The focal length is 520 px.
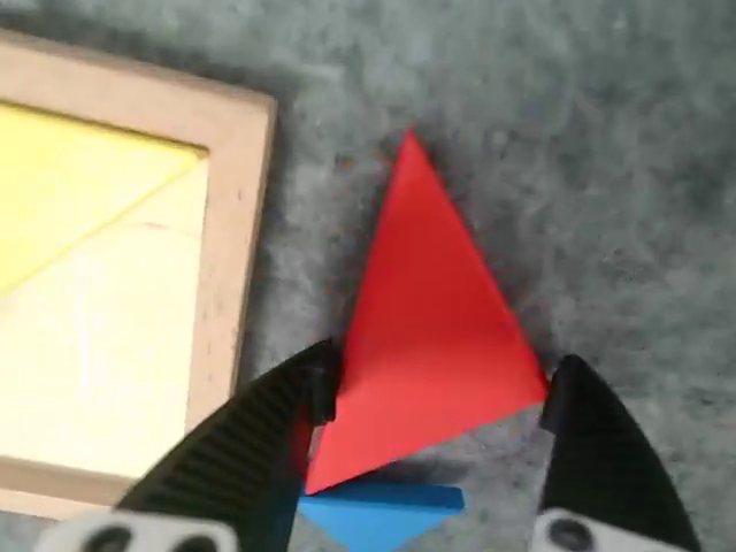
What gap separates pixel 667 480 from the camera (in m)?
0.08

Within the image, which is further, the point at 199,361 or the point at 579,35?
the point at 199,361

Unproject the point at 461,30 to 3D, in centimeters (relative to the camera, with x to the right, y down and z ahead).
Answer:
(1.7, -4.1, 8.9)

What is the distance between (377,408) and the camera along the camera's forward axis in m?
0.12

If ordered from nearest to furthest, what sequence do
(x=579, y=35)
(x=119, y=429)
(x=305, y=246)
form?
1. (x=579, y=35)
2. (x=305, y=246)
3. (x=119, y=429)

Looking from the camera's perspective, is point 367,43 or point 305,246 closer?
point 367,43

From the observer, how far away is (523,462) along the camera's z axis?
140mm

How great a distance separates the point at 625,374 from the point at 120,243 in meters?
0.12

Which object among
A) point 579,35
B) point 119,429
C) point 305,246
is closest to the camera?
point 579,35

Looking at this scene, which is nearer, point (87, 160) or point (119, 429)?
point (87, 160)

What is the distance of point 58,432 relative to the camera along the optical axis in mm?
141

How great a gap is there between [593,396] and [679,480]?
6.4 centimetres

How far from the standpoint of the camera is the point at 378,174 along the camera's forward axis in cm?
10.3

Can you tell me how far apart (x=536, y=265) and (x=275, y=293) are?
0.190 feet

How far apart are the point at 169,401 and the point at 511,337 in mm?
86

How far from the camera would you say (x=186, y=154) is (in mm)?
97

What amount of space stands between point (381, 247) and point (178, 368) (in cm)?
6.2

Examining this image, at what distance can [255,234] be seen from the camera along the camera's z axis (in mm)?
107

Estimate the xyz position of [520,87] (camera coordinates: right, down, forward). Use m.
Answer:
(0.028, -0.032, 0.093)

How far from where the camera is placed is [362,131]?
0.10 meters

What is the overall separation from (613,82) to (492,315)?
47mm

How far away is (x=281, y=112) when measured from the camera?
0.326ft

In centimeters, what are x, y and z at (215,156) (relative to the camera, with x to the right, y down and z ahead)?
(-2.7, -2.1, 9.7)
